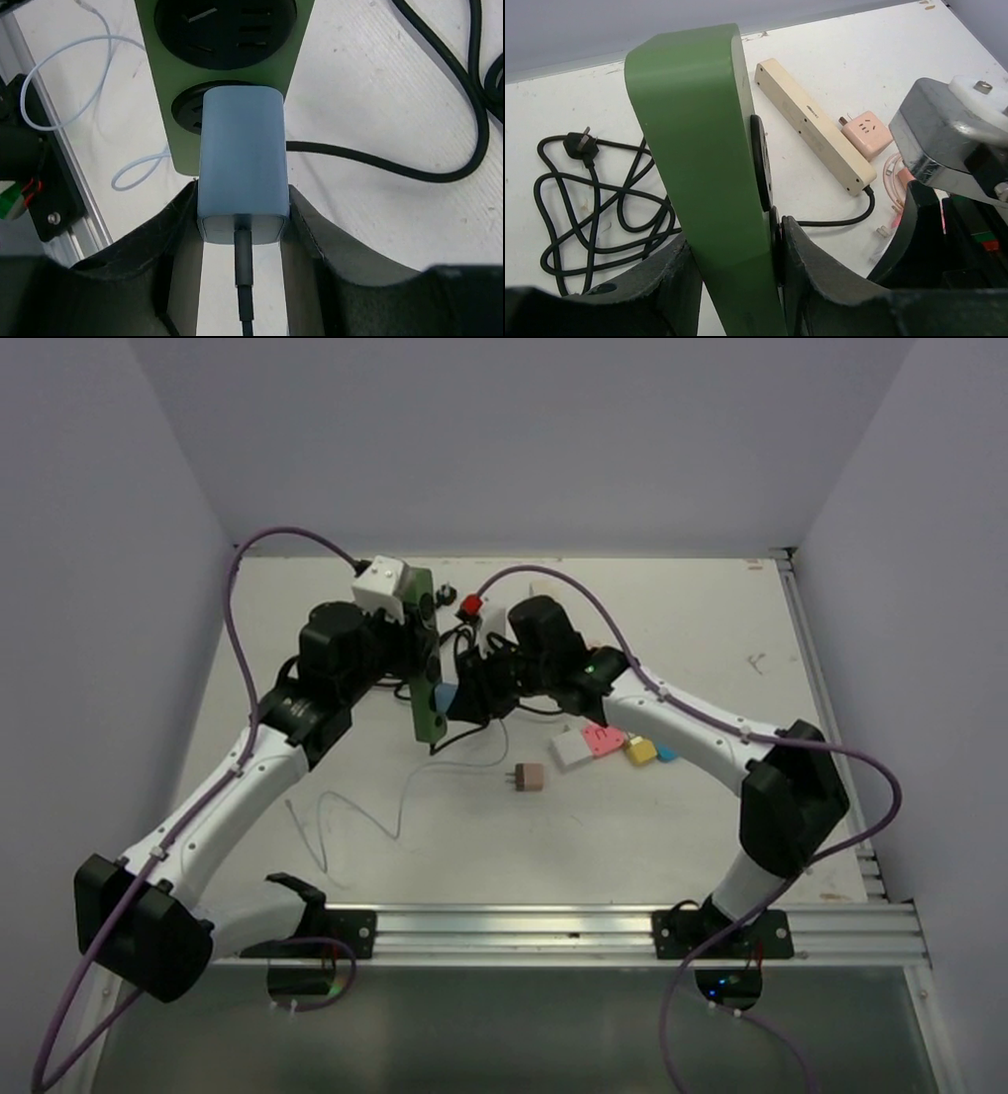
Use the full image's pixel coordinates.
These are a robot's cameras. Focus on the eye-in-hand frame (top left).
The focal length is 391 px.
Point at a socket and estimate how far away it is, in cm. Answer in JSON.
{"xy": [228, 1], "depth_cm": 9.5}
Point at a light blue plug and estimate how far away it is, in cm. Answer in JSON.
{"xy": [240, 165], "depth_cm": 12.1}
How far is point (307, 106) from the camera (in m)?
0.33
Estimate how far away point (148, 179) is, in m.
0.39
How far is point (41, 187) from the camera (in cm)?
43.8
